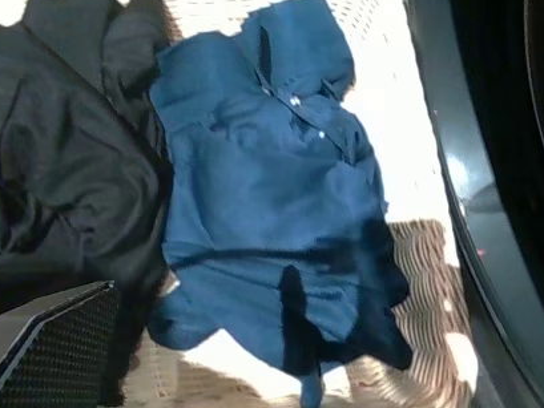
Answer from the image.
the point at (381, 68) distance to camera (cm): 34.4
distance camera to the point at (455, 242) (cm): 29.2
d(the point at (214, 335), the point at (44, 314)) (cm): 26.7
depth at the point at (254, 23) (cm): 35.6
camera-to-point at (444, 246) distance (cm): 29.5
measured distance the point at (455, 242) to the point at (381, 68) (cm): 12.6
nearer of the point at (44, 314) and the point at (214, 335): point at (44, 314)
